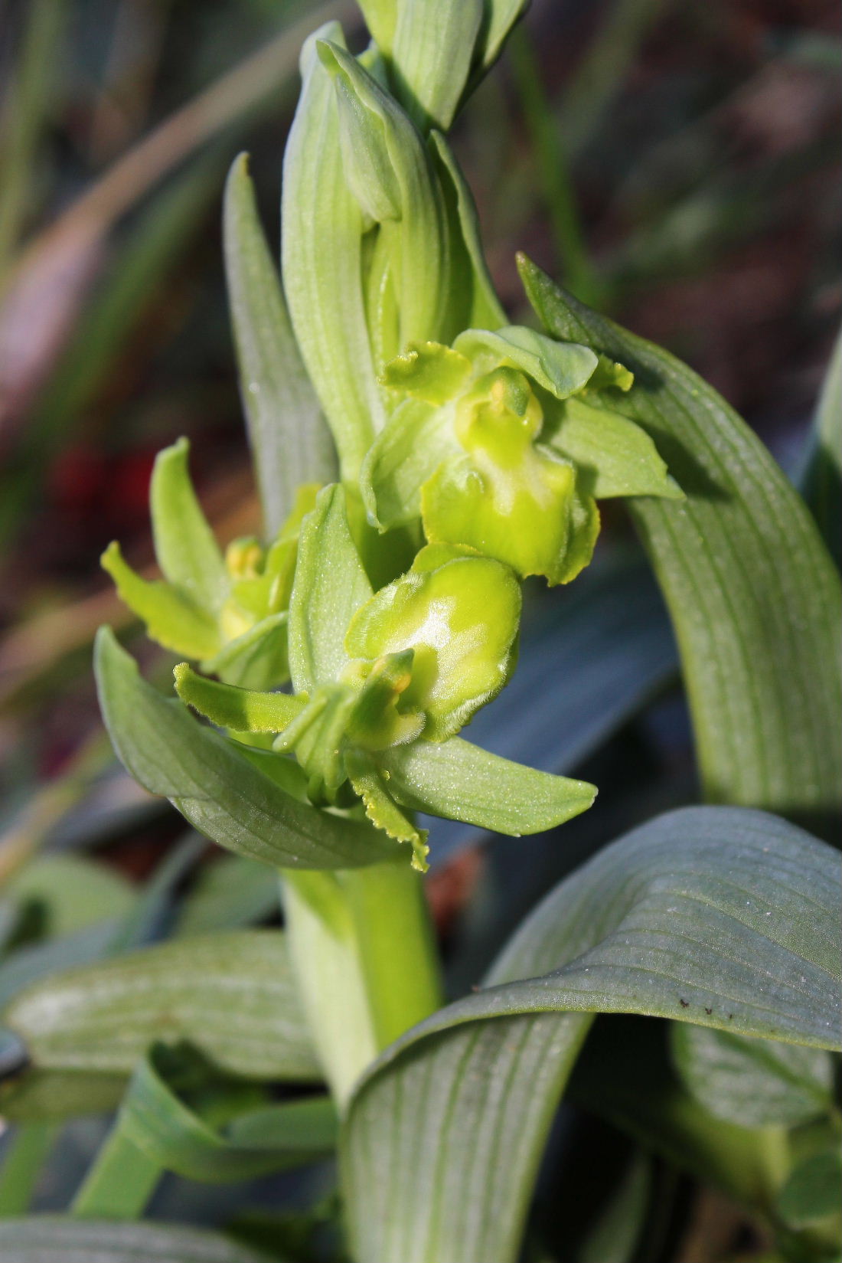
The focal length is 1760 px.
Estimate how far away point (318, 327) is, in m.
0.099
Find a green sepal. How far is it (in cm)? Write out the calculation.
Position in the image: (481, 787)
Edges: (380, 764), (587, 807)
Span in the image = sqrt((587 - 380)^2 + (807 - 764)^2) = 211 px
True span: about 1.1 cm
Distance = focal length * true span / span in the image = 1760 * 1.1 / 211 = 9.2 cm
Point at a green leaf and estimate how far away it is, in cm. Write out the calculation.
Position in the image: (327, 266)
Edges: (305, 46), (350, 478)
Span in the image = sqrt((350 - 305)^2 + (478 - 46)^2) = 434 px
True span: about 2.4 cm
Distance = focal length * true span / span in the image = 1760 * 2.4 / 434 = 9.7 cm
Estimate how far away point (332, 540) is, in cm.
9.0
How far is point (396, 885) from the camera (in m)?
0.103
